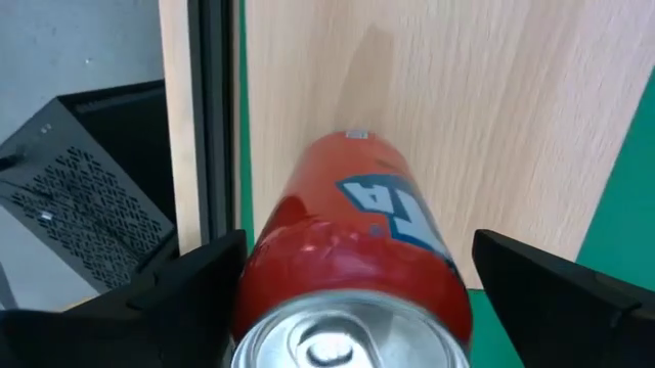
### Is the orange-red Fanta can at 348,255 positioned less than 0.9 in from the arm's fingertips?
no

